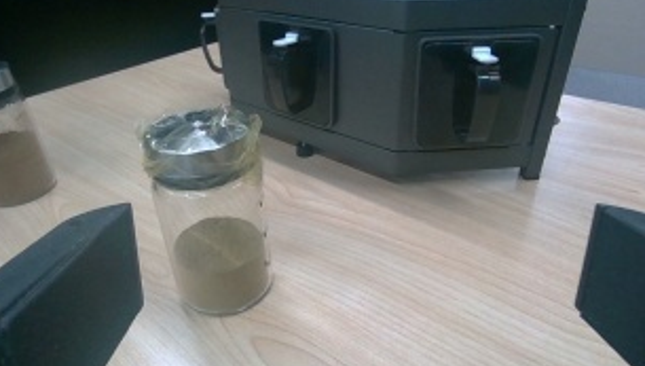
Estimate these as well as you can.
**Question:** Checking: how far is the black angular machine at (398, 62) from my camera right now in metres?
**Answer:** 0.342 meters

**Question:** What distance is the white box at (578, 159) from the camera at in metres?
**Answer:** I don't see a white box.

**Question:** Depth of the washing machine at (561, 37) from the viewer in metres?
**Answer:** I can't find the washing machine in this picture.

